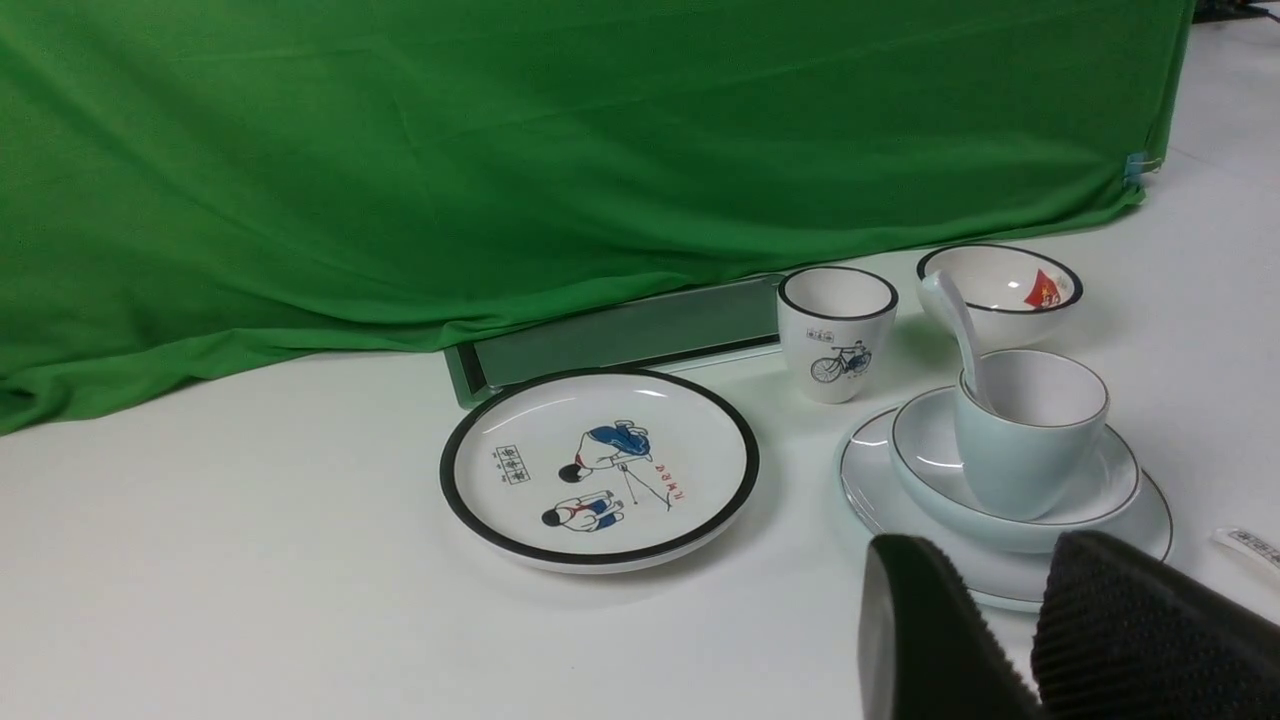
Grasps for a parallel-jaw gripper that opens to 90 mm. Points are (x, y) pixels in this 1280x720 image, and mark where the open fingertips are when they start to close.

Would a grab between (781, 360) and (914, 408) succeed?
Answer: No

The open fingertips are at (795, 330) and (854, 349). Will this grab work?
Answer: No

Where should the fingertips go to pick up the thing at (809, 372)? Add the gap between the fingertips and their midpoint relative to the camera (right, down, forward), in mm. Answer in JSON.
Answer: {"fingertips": [[764, 325], [901, 338]], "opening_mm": 90, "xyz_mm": [127, -27, 606]}

